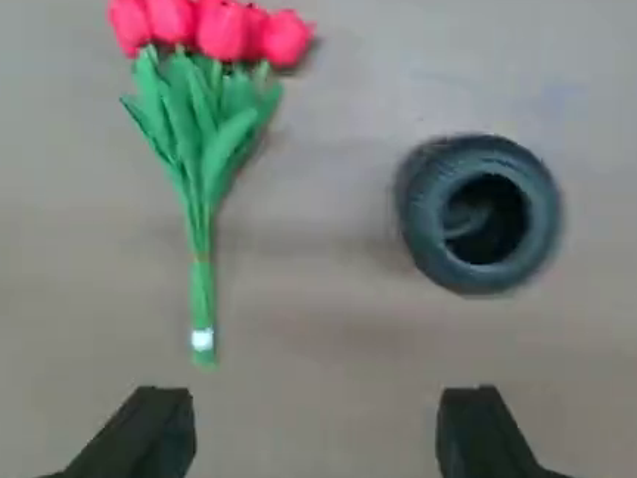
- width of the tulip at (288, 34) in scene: 4 cm
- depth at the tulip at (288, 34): 44 cm
